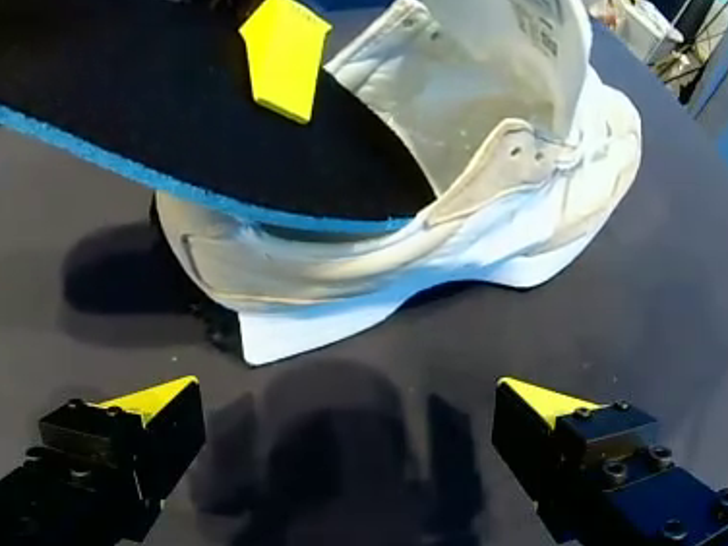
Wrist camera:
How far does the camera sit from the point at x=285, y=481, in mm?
174
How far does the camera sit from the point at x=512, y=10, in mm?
116
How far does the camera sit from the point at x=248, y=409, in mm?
188
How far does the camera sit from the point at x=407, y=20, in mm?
144
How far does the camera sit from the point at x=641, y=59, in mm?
1581
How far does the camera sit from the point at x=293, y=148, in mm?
112
